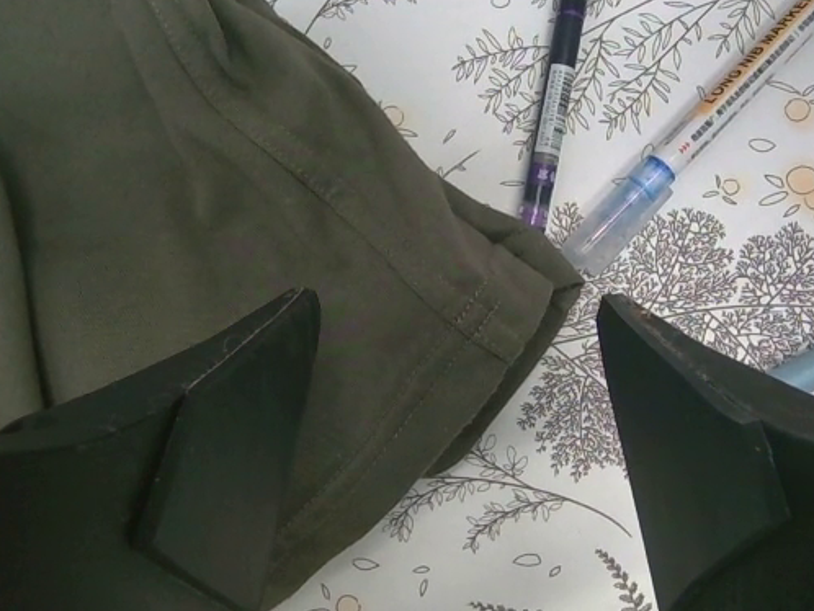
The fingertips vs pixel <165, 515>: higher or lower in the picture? higher
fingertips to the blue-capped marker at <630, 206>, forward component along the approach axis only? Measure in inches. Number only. 2.2
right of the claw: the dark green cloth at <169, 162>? no
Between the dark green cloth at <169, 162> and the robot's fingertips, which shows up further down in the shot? the robot's fingertips
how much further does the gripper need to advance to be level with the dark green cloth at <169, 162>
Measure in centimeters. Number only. 5.3
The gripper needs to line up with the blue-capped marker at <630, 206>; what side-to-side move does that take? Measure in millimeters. right: 54
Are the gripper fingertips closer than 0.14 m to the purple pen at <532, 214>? yes
